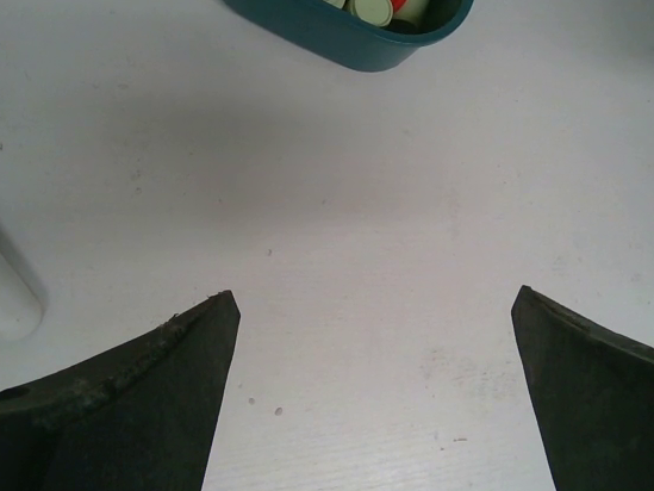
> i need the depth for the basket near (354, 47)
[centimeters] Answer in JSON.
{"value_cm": 26.3}
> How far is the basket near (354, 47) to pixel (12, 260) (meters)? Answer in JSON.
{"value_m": 0.214}
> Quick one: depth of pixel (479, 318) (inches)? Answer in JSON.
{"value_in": 12.2}
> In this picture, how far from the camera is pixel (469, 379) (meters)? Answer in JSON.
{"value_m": 0.304}
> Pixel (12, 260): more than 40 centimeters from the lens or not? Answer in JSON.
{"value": false}
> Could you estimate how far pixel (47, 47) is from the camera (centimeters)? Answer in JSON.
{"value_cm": 25.3}
